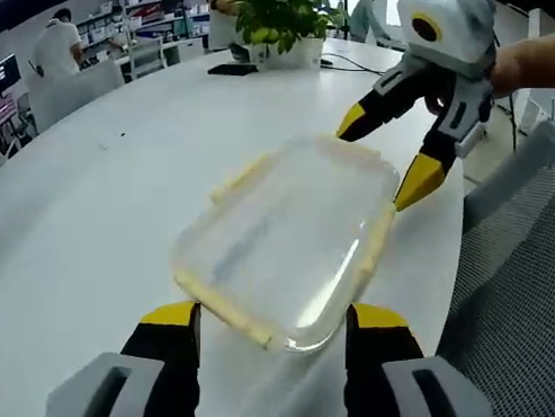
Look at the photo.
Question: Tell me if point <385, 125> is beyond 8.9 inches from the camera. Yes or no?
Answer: yes

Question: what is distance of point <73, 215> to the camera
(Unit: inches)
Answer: Point <73, 215> sits about 9.7 inches away.

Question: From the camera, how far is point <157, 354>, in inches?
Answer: Point <157, 354> sits about 2.5 inches away.

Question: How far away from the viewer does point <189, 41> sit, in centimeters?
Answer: Somewhere near 259.8 centimeters.

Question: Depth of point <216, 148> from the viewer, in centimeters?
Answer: Maybe 34.1 centimeters.

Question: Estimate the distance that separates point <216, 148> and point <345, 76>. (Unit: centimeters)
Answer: Just about 52.0 centimeters.

